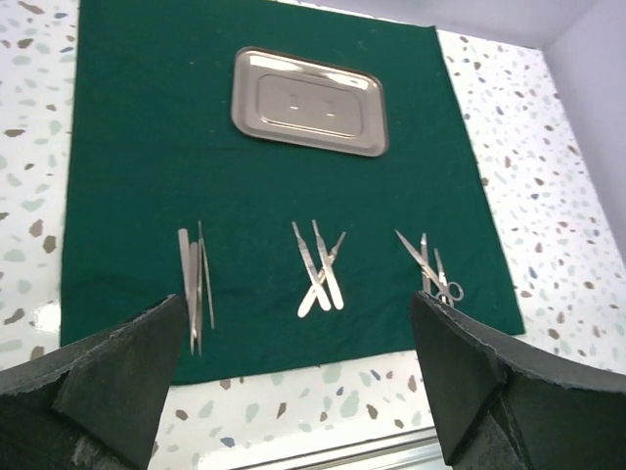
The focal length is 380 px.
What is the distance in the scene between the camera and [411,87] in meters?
0.680

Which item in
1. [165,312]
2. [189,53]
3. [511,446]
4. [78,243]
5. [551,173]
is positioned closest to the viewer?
[511,446]

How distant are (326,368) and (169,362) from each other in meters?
0.358

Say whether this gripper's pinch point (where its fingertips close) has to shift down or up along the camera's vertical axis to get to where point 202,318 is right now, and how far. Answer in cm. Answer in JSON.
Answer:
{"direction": "down", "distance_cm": 6.8}

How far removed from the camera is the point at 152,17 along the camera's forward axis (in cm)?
55.9

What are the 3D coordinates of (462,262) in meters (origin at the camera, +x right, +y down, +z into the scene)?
(0.218, 0.038, 0.582)

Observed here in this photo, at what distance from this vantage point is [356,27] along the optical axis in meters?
0.689

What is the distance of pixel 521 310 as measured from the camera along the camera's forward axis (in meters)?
0.591

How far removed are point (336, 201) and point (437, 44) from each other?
43.1cm

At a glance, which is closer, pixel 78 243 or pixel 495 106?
pixel 78 243

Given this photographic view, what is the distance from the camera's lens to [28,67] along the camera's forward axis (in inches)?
18.78

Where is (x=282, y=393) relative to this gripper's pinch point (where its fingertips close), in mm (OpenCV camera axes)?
(-35, 155, 292)

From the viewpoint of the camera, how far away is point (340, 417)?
1.481 ft

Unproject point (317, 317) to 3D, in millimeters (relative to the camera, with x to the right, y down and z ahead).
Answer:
(-3, 100, 480)

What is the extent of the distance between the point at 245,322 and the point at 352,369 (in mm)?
147

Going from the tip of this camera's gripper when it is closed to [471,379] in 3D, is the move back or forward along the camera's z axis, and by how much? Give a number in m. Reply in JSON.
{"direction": "back", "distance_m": 0.056}

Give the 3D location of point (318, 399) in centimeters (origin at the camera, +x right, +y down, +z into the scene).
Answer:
(-0.1, 19.2, 45.1)

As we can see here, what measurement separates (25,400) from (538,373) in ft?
0.308

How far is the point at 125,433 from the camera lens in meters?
0.099

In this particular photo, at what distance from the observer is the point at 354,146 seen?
23.25 inches

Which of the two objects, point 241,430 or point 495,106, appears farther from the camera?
point 495,106

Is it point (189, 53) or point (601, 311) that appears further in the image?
point (601, 311)

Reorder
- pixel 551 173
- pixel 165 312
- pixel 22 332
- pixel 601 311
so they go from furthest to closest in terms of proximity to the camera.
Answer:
1. pixel 551 173
2. pixel 601 311
3. pixel 22 332
4. pixel 165 312

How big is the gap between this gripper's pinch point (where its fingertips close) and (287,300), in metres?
0.333

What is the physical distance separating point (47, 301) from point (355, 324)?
1.147 feet

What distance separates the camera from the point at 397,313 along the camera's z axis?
20.29 inches

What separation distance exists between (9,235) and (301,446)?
15.56 inches
